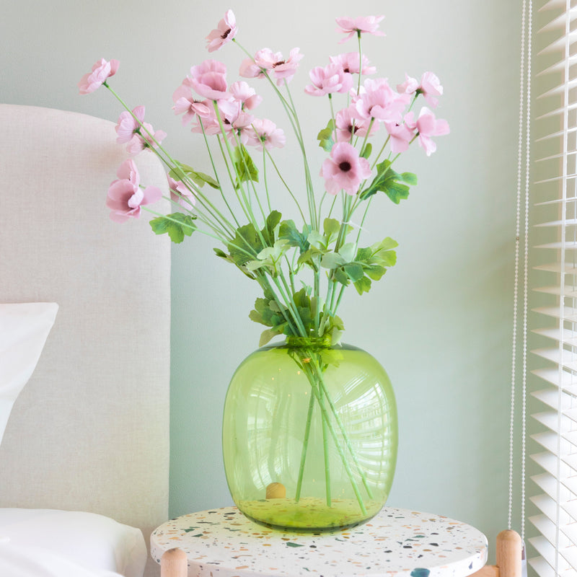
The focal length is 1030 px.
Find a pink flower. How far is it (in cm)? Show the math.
Position in the image: (129, 193)
Edges: (122, 221), (133, 161)
Span in the image = √((133 - 122)² + (221 - 161)²) = 61 px
Real span ≈ 7.5 cm
Distance = focal length · real span / span in the image = 1030 · 7.5 / 61 = 126.6 cm
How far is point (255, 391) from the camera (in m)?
1.34
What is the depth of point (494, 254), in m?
1.67
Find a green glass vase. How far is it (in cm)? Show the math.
Position in the image: (309, 436)
Edges: (309, 338), (309, 530)
Span in the image = 530 - 338 = 192 px
Real span ≈ 24.8 cm
Distance = focal length · real span / span in the image = 1030 · 24.8 / 192 = 133.0 cm
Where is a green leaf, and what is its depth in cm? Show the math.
Position in the image: (390, 183)
Edges: (360, 192), (416, 181)
Span in the image = √((416 - 360)² + (192 - 181)²) = 57 px
Real span ≈ 7.3 cm
Distance = focal length · real span / span in the image = 1030 · 7.3 / 57 = 131.9 cm
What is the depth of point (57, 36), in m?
1.64
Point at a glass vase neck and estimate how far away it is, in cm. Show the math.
Position in the image: (309, 342)
Edges: (286, 342), (332, 341)
Span in the image = √((332 - 286)² + (342 - 341)²) = 46 px
Real span ≈ 6.0 cm
Distance = focal length · real span / span in the image = 1030 · 6.0 / 46 = 134.3 cm
